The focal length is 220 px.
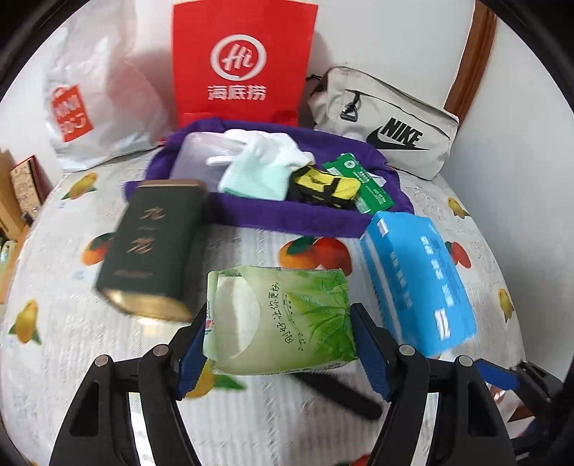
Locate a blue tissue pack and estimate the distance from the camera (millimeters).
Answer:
[420,280], 171 millimeters

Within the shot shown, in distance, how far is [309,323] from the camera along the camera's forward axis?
9.9cm

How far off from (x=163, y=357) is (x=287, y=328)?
0.056m

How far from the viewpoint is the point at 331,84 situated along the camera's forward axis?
1.073ft

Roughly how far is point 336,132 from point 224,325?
39.4 centimetres

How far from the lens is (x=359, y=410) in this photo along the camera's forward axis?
0.146 metres

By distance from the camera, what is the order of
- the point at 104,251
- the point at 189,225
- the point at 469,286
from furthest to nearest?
the point at 469,286
the point at 104,251
the point at 189,225

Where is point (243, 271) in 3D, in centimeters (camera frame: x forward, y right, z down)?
(11.1, -2.0, 1.2)

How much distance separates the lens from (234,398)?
0.145 m

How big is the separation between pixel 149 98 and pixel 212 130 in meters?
0.137

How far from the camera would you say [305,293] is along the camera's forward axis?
109 millimetres

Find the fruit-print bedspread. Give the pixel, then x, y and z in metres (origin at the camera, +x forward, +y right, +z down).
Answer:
(251, 423), at (0.134, -0.025, 0.139)

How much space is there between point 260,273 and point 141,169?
312mm

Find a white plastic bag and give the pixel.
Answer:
(90, 100)

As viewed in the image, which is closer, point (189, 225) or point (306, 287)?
point (306, 287)

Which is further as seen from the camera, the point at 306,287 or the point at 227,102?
the point at 227,102

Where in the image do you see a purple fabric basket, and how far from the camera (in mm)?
[273,219], 237 mm

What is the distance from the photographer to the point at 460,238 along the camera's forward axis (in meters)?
0.313

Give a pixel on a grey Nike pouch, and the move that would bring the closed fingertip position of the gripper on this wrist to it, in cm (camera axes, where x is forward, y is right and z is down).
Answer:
(387, 122), offset (20.0, 19.7, -27.3)

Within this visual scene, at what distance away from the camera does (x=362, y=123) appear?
0.340 meters

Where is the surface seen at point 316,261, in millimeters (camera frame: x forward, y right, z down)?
(237, 36, 13)

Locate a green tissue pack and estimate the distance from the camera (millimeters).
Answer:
(283, 315), 99 millimeters

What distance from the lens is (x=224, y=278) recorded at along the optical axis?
10.8cm
